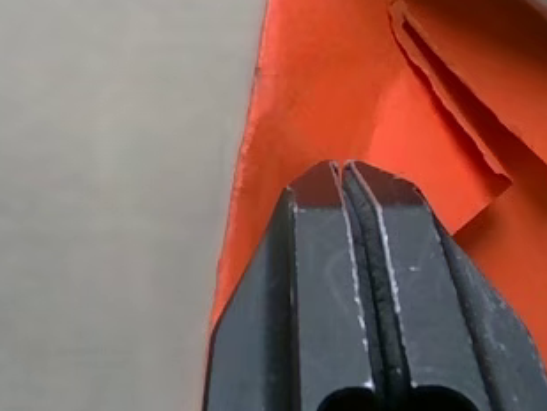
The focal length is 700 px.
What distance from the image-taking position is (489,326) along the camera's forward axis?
67 millimetres

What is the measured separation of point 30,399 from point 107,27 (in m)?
0.054

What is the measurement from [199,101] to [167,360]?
0.040 meters

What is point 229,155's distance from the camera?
0.344ft

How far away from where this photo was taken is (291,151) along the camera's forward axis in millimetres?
100

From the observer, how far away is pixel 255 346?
0.066 m

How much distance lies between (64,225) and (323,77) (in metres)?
0.045

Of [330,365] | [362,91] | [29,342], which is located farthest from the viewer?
[362,91]

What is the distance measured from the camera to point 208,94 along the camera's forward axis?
108 millimetres

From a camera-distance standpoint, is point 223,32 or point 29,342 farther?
point 223,32

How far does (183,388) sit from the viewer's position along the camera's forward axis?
8.8 cm

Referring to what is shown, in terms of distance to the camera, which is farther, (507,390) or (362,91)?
(362,91)

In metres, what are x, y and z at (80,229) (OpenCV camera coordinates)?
(-0.025, 0.003, 0.091)

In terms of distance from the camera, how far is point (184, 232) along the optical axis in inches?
3.78

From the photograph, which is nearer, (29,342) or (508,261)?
(29,342)

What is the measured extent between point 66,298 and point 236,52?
0.050 m

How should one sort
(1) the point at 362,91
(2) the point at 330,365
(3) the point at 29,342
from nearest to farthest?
(2) the point at 330,365
(3) the point at 29,342
(1) the point at 362,91

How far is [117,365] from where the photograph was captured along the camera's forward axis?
3.41 inches

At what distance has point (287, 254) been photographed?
73 millimetres

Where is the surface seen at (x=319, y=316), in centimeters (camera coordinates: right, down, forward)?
(0.4, 1.0, 6.4)

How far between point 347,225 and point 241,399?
0.021 metres

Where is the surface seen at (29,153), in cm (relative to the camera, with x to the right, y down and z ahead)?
(-3.2, -0.7, 9.2)
